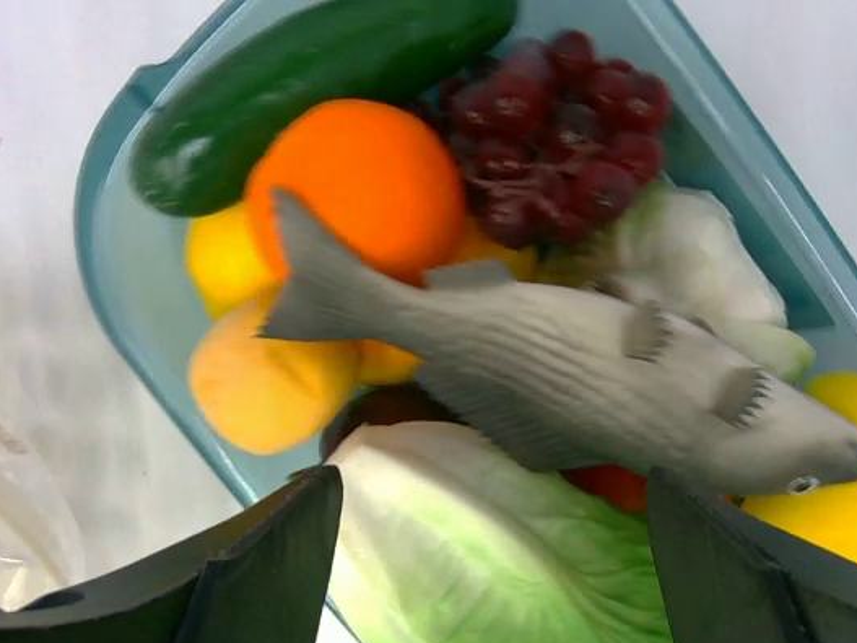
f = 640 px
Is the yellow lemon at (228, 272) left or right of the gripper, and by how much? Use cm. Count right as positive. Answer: -11.0
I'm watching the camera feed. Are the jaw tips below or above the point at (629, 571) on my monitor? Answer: Above.
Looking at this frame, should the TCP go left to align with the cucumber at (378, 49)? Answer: Yes.
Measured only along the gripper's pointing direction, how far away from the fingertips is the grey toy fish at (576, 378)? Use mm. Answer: 56
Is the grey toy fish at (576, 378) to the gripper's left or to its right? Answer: right
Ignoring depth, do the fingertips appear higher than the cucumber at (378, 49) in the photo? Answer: No.
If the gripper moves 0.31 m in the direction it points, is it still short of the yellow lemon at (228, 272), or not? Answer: No.
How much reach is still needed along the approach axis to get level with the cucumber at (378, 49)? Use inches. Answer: 6.8
